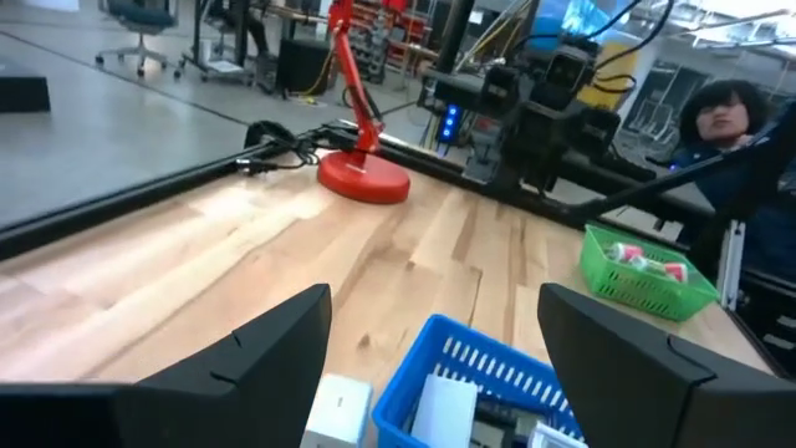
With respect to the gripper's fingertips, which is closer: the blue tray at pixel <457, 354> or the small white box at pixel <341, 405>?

The small white box.

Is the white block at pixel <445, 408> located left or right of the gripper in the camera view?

Right.

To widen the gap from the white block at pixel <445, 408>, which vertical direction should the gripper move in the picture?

Up.

